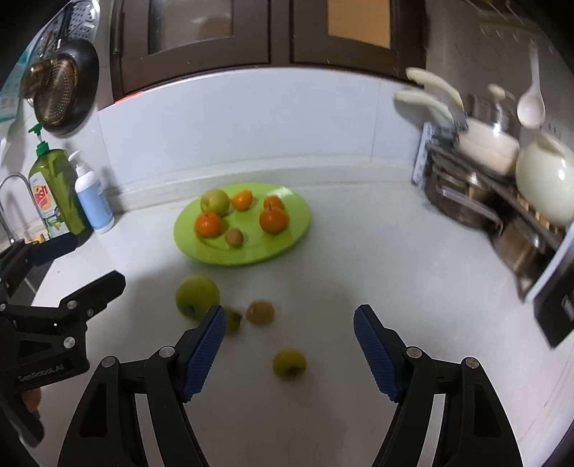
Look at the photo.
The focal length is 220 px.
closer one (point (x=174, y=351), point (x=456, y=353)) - Point (x=174, y=351)
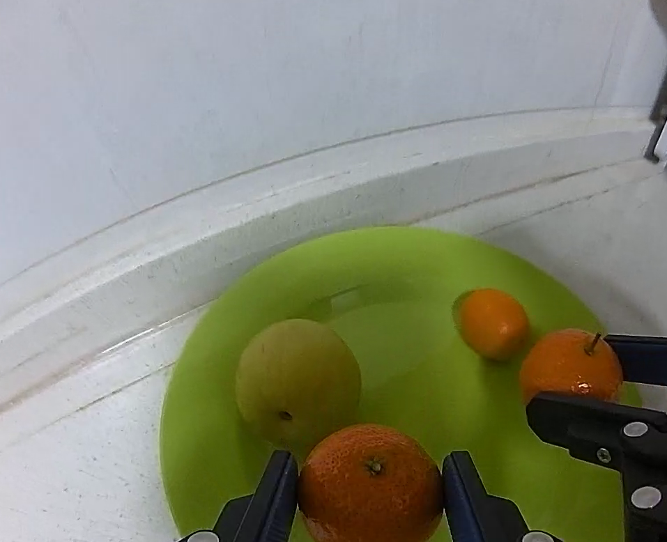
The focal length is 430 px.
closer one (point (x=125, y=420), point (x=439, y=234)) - Point (x=125, y=420)
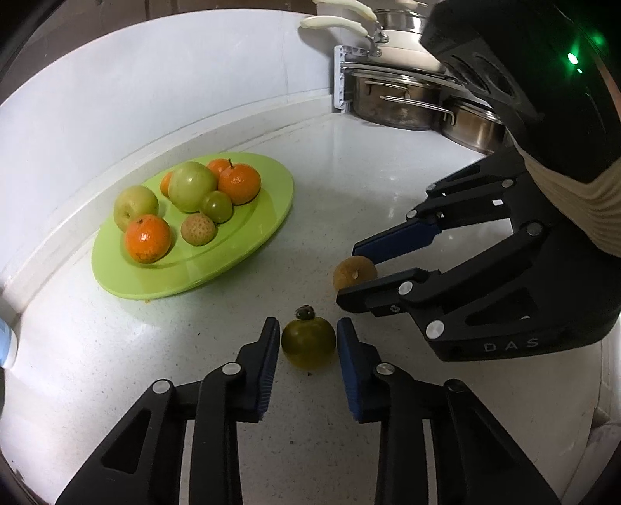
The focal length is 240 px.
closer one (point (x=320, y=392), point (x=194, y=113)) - Point (x=320, y=392)
